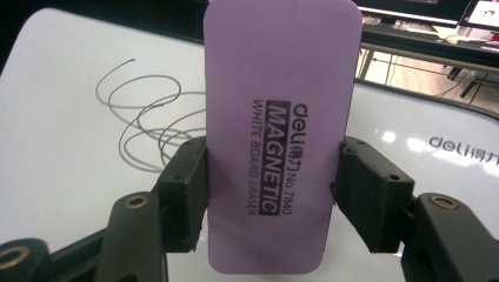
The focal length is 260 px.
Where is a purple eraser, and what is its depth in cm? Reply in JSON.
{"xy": [281, 44], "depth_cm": 8.0}
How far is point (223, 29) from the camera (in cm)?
8.0
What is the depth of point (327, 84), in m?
0.083
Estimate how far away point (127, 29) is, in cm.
20.3
